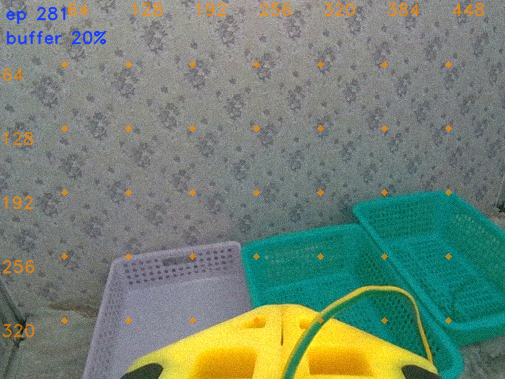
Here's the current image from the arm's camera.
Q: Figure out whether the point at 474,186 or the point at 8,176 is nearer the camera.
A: The point at 8,176, it seems.
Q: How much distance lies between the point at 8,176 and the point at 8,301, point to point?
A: They're about 26.8 cm apart.
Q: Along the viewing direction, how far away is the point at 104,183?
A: It's 69.3 cm away.
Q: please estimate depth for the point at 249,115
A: It's about 69.9 cm away.
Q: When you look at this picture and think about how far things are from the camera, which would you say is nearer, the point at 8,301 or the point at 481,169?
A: Closer: the point at 8,301
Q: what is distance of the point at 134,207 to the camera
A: Roughly 73.2 cm from the viewpoint.
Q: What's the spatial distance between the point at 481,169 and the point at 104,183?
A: Straight line: 87.5 cm.
